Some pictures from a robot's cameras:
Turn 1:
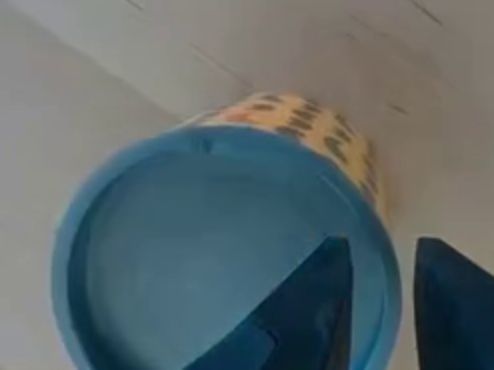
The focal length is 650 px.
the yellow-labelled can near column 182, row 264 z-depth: 131 millimetres.
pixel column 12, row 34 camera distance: 179 millimetres.
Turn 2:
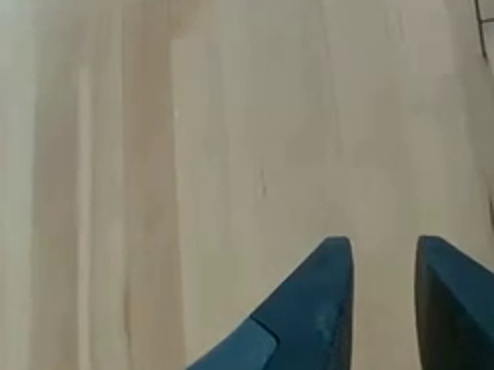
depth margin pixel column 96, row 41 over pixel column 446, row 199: 158 millimetres.
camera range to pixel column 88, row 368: 532 millimetres.
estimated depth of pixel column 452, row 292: 81 millimetres.
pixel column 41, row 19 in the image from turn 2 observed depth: 637 millimetres.
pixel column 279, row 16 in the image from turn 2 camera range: 533 millimetres.
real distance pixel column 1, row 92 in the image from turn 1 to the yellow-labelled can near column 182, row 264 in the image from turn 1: 87 millimetres.
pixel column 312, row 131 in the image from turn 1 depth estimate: 136 millimetres.
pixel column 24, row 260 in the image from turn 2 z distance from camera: 581 millimetres.
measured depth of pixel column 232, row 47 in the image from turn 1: 168 millimetres.
